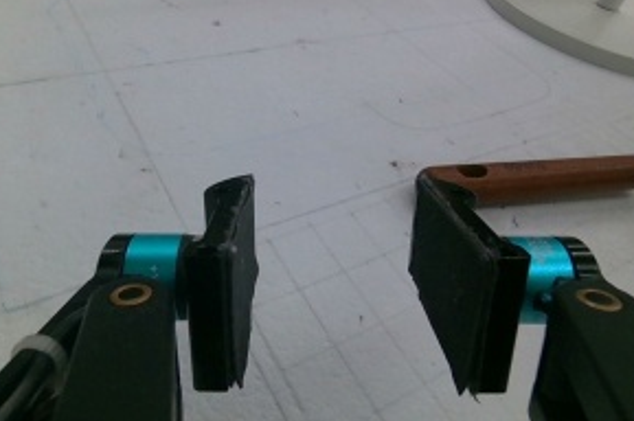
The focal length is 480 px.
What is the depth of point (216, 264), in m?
0.073
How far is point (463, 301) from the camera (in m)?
0.079
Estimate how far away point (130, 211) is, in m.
0.186
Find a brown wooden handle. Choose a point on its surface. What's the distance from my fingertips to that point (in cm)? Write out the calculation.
Where the fingertips would meet: pixel (330, 224), depth ≈ 11.4 cm
Brown wooden handle: pixel (503, 183), depth ≈ 21.2 cm
Forward = object depth - fingertip depth = 21.2 - 11.4 = 9.8 cm
Right of the fingertips ≈ 8.5 cm
Down from the fingertips ≈ -1.2 cm
Total distance = √(forward² + right² + down²) = √(9.8² + 8.5² + (-1.2)²) = 13.0 cm
